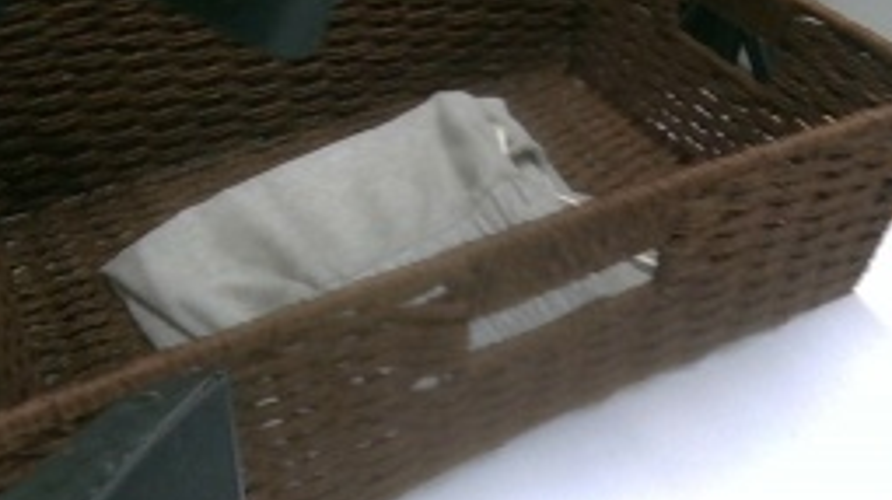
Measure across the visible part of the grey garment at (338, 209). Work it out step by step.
Actual span: about 21.8 cm
Edges: (119, 290), (530, 140)
Span in pixels = sqrt((530 - 119)^2 + (290 - 140)^2) = 438 px
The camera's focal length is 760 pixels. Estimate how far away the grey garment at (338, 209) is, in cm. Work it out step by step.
Distance from the camera = focal length * actual span / span in pixels = 760 * 21.8 / 438 = 37.8 cm
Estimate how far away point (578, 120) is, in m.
0.485
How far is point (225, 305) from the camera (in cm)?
35.1
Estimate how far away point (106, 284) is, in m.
0.378
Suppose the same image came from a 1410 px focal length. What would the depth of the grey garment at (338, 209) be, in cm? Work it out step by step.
Distance from the camera = focal length * actual span / span in pixels = 1410 * 21.8 / 438 = 70.2 cm
